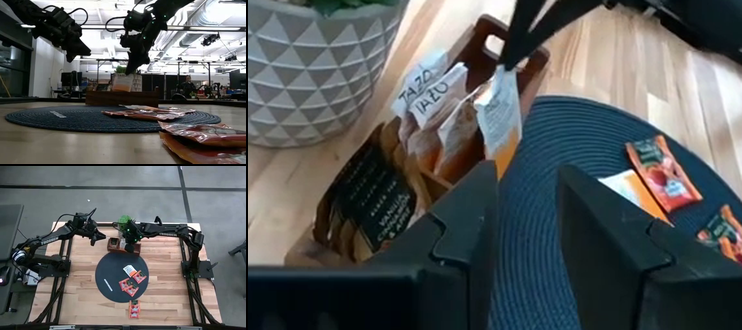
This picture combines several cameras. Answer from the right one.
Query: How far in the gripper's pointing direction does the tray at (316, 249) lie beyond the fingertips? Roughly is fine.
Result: about 6 centimeters
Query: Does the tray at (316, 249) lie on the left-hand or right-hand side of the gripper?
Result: left
